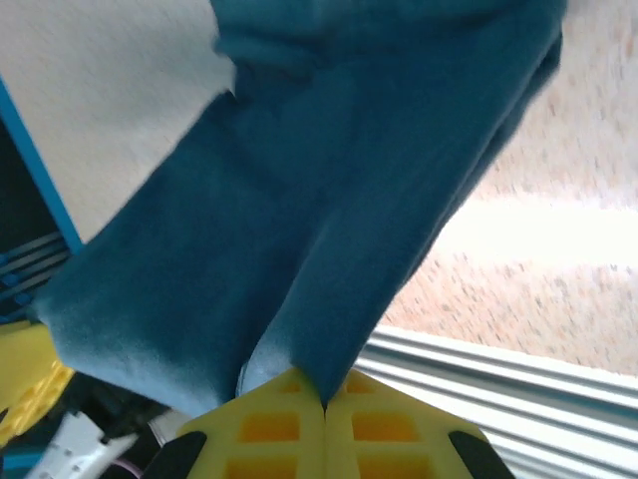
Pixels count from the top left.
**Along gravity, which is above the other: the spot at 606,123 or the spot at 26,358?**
The spot at 26,358

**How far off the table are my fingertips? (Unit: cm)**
18.9cm

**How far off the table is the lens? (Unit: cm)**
24.2cm

